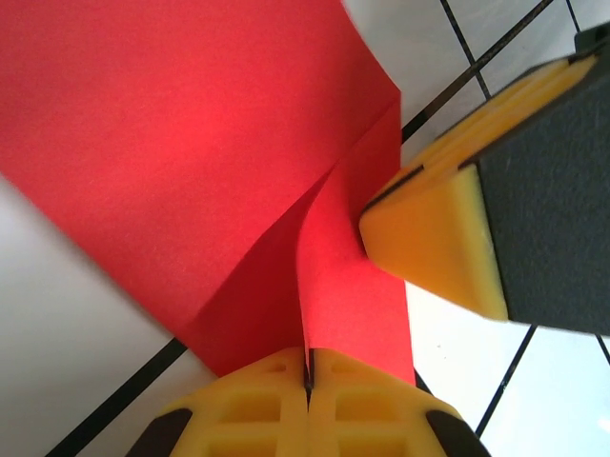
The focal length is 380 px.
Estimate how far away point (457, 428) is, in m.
0.06
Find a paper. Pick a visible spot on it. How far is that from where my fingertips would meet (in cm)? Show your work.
Where the fingertips would meet: at (308, 367), depth: about 9.4 cm
Paper: at (191, 124), depth: about 8.5 cm
Ahead = object depth - fingertip depth = 8.5 - 9.4 = -0.9 cm
Right of the fingertips: about -2.7 cm
Down from the fingertips: about -5.8 cm
Distance = sqrt(ahead^2 + right^2 + down^2) = sqrt((-0.9)^2 + (-2.7)^2 + (-5.8)^2) = 6.5 cm
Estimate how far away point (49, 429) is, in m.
0.07
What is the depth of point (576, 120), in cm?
6.3
